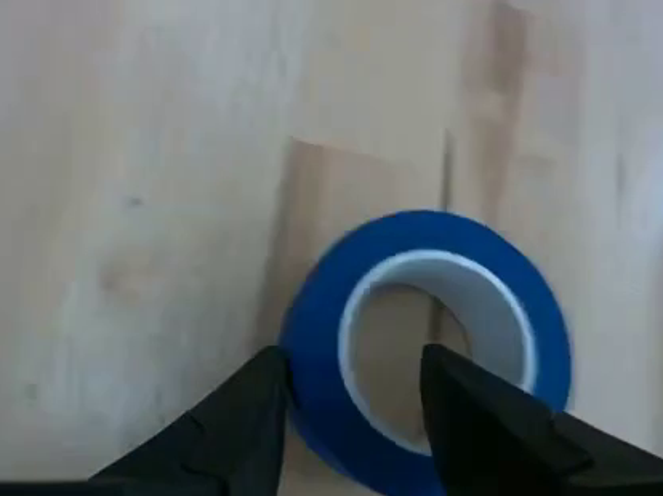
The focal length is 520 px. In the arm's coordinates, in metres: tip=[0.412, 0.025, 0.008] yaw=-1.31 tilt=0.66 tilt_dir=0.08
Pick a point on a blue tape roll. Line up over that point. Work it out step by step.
Blue tape roll: at (317, 344)
Going straight down, the gripper lands at: (366, 375)
Offset right in the picture ≈ -0.011 m
Offset up in the picture ≈ 0.006 m
Picture right, in the arm's axes = (cos(yaw), sin(yaw)) = (cos(-1.31), sin(-1.31)) = (0.258, -0.966)
Picture up, in the arm's axes = (-sin(yaw), cos(yaw)) = (0.966, 0.258)
Move = offset right * picture right + offset up * picture up = -0.011 * (0.258, -0.966) + 0.006 * (0.966, 0.258) = (0.003, 0.012) m
New position = tip + move = (0.412, 0.025) + (0.003, 0.012) = (0.415, 0.037) m
Distance to move = sqrt(0.003^2 + 0.012^2) = 0.012 m
Lined up already (within 0.02 m)? 0.012 < 0.02, so yes
